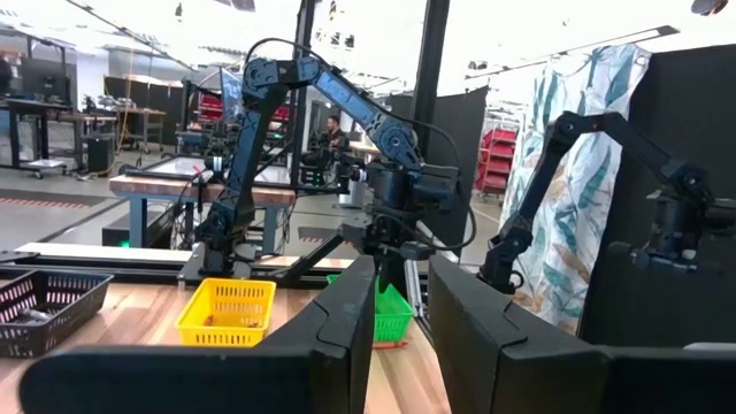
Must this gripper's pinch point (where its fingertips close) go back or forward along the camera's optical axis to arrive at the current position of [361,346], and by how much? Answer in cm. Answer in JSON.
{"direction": "back", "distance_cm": 4.3}

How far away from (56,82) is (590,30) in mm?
5863

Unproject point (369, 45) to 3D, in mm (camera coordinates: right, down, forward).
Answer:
(-8, -2051, 4624)

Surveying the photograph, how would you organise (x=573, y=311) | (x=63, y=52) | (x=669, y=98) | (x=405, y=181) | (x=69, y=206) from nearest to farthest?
(x=405, y=181)
(x=669, y=98)
(x=573, y=311)
(x=69, y=206)
(x=63, y=52)

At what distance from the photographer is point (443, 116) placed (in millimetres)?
3647

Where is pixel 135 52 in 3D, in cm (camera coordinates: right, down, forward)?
(-291.9, -195.9, 457.3)

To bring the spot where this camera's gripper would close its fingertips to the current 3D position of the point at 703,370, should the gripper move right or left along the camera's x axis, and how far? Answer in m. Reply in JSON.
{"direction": "right", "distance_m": 0.021}

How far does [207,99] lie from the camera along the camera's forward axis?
3.33 metres

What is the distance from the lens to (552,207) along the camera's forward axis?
2002 millimetres

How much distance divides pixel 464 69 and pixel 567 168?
8.681ft

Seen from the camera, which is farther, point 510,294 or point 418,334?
point 510,294

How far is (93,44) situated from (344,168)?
176.01 inches

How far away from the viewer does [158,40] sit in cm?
461.3

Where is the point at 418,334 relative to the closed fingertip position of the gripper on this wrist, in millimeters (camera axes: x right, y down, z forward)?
(70, 190, 519)

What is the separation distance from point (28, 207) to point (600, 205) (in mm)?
4725

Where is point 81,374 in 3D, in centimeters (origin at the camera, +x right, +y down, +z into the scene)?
(-2.7, 1.5, 3.4)

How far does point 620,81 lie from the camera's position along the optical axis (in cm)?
165.7

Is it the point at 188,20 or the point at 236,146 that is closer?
the point at 236,146

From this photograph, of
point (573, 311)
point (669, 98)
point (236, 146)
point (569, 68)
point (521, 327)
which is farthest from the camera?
point (569, 68)

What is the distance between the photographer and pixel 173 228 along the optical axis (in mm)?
2338

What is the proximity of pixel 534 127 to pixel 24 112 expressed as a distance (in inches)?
223.13

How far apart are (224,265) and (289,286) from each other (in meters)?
0.13

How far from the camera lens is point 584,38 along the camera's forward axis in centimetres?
344.4

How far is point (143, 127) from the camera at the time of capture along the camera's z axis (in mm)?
4767

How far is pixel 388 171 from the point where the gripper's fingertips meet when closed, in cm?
48.7

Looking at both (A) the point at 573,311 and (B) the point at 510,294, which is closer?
(B) the point at 510,294

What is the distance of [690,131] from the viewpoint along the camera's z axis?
4.656 ft
